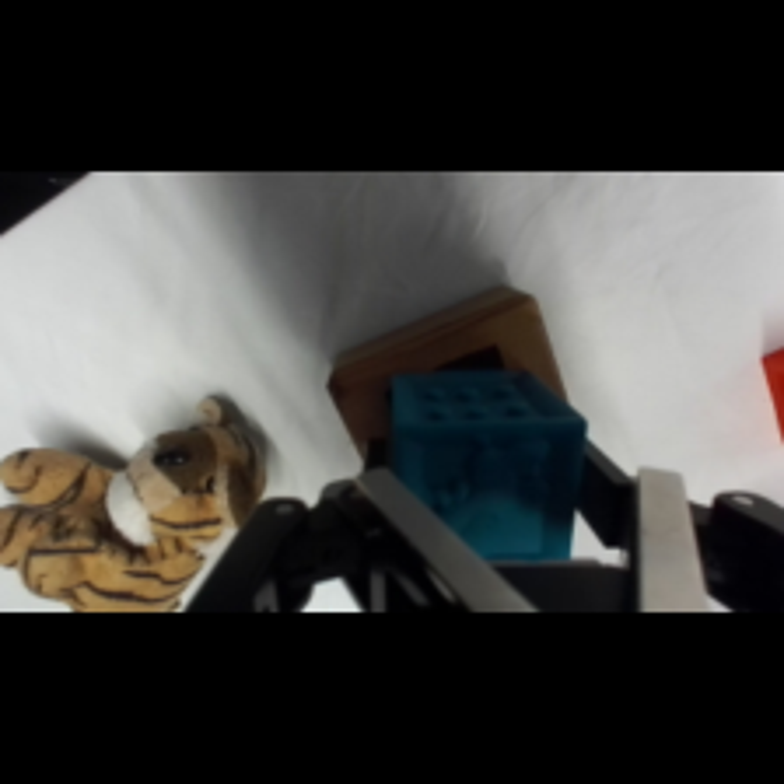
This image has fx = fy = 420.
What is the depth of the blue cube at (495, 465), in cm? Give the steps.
Real size ≈ 5.3 cm
Opposite edges: (393, 465), (579, 465)
Size in the image = 579 - 393 = 186 px
Depth = focal length × real size / size in the image = 420 × 5.3 / 186 = 12.0 cm
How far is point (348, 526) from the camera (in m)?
0.10
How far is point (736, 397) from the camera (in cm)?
21.0
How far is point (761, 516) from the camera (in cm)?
9.6
